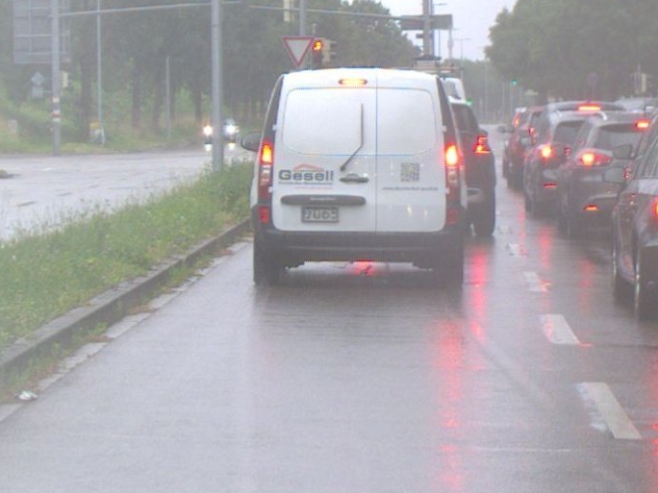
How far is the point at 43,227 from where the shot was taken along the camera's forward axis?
2699cm

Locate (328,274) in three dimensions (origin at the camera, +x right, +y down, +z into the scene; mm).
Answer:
(-2, 232, 27765)

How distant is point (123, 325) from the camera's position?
2099 cm

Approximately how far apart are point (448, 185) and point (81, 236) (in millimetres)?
3034

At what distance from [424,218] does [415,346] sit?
3.37 ft

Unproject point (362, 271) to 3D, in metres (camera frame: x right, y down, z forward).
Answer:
(0.26, 0.20, 26.73)

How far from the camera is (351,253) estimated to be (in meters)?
27.2

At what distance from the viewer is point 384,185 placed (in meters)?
26.5

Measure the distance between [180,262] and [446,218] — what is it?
2.17 meters

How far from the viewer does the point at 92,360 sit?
18.5 metres

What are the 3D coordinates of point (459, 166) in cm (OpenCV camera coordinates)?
(104, -64, 2655)

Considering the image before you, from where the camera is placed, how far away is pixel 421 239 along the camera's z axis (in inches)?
1048

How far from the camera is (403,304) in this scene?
2670 centimetres

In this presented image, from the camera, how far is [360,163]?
26.5 meters

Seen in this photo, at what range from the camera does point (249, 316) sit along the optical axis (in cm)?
2266

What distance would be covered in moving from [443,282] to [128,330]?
6.06 metres
